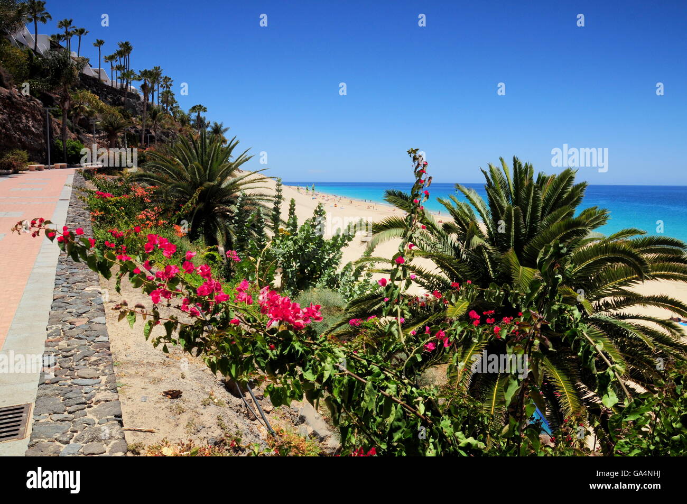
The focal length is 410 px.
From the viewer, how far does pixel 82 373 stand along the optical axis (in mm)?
3807

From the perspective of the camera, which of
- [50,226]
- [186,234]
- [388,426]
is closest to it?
[388,426]

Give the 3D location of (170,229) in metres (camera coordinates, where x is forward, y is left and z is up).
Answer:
(10.80, 4.51, 0.59)

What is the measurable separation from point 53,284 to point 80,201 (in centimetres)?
881

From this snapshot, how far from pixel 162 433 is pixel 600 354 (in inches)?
124

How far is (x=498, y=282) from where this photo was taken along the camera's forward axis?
5.38 metres

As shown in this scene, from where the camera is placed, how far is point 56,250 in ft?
25.8

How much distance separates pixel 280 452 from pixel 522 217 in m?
4.87

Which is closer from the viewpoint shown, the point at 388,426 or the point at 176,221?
the point at 388,426

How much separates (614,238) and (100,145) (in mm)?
49293

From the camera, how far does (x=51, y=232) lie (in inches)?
79.7

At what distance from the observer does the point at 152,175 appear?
12.1 meters

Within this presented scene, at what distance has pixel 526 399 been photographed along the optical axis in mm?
1832

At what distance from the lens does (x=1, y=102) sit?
28078 millimetres

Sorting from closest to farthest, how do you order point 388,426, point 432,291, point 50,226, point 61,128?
point 388,426
point 432,291
point 50,226
point 61,128

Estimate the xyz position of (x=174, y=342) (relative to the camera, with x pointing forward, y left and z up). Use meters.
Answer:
(1.96, 0.80, -0.43)

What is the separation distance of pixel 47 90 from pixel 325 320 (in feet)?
137

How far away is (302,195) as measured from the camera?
73.5 metres

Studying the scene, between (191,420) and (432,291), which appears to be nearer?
(191,420)

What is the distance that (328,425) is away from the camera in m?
4.71

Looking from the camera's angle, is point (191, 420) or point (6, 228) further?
point (6, 228)

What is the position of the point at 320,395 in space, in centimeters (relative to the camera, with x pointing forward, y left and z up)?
(162, 9, -56)
